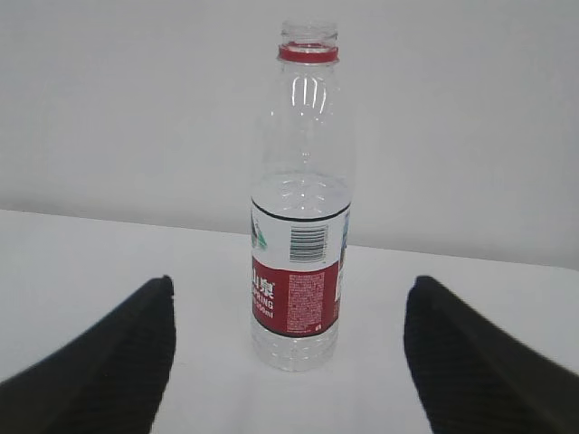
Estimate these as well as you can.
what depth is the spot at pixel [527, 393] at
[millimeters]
Approx. 68 millimeters
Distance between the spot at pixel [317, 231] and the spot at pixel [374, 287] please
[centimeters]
Approx. 16.4 centimeters
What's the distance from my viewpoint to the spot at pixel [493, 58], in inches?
Approx. 15.0 inches
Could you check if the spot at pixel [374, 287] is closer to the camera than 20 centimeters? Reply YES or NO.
NO
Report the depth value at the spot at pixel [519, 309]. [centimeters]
Approx. 37.8 centimeters
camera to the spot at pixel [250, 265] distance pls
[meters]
Approx. 0.423 meters
